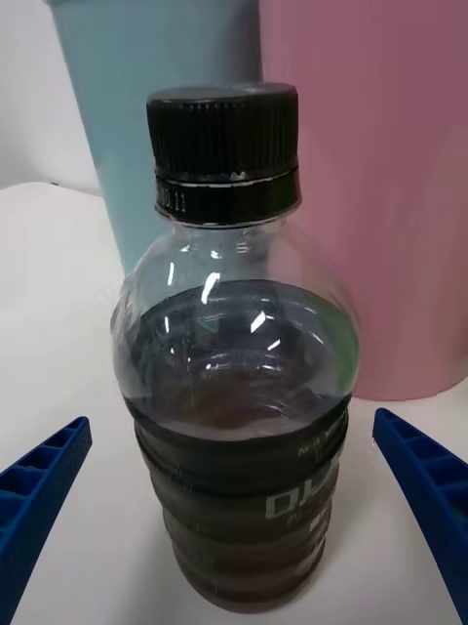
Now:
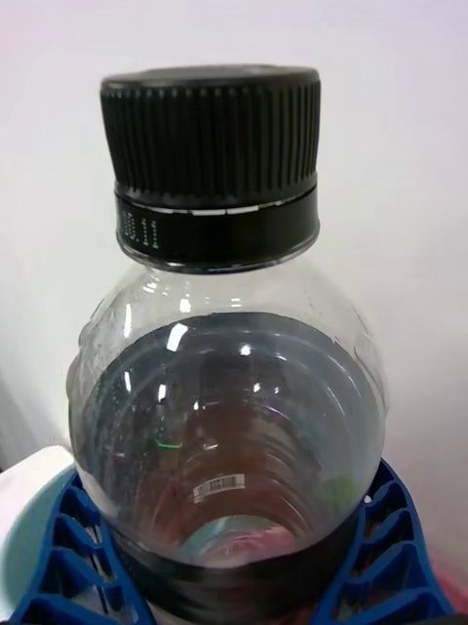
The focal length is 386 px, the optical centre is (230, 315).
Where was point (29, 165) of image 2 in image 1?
out of view
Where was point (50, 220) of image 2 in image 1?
out of view
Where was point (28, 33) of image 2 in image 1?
out of view
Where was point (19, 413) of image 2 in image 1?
out of view
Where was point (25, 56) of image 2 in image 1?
out of view
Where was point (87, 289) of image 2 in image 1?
out of view
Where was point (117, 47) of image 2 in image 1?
out of view
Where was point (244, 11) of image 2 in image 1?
out of view
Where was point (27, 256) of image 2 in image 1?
out of view
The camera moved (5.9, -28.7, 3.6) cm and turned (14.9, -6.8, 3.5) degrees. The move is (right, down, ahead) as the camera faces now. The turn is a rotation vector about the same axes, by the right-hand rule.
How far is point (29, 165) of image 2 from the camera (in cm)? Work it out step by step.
In image 1: out of view, so can't triangulate
Estimated depth ≈ 37.9 cm
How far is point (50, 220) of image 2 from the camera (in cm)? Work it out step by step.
In image 1: out of view, so can't triangulate
Estimated depth ≈ 39.8 cm
